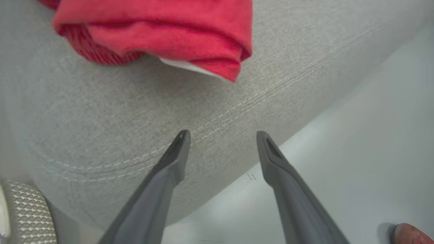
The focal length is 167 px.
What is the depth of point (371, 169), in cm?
45.8
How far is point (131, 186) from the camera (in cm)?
12.3
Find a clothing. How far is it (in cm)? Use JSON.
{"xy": [152, 30], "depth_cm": 7.6}
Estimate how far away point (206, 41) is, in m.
0.08
